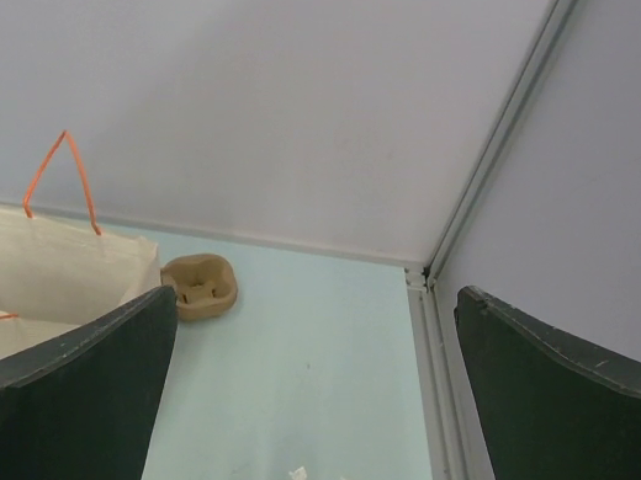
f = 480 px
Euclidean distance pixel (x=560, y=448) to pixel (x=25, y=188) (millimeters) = 952
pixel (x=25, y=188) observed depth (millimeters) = 842
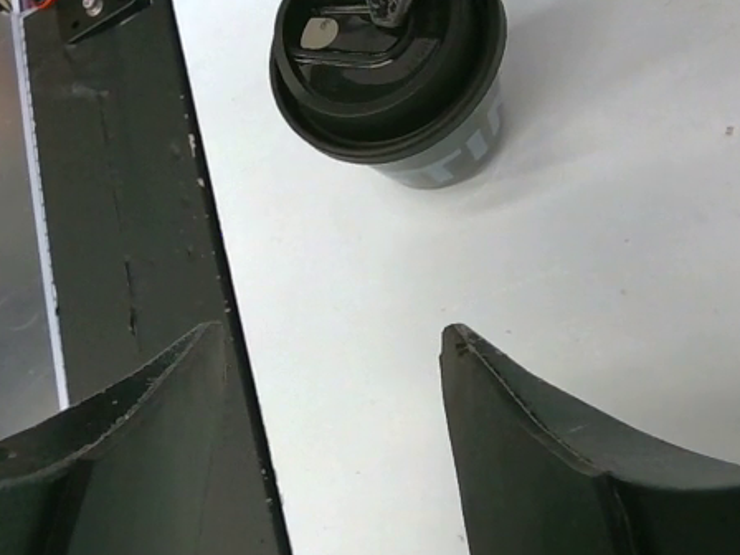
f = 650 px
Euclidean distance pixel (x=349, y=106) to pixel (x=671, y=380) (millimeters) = 171
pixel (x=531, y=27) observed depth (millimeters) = 313
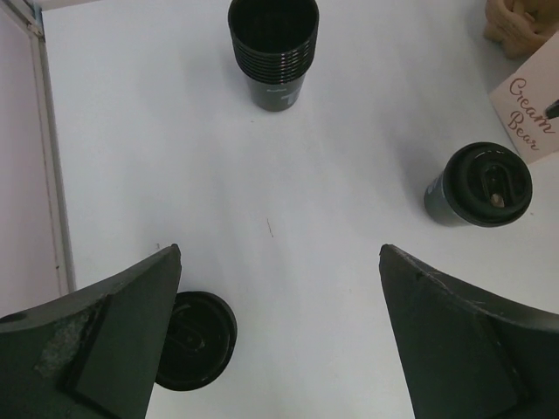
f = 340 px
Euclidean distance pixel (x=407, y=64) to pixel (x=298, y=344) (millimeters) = 401
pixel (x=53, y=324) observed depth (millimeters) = 68
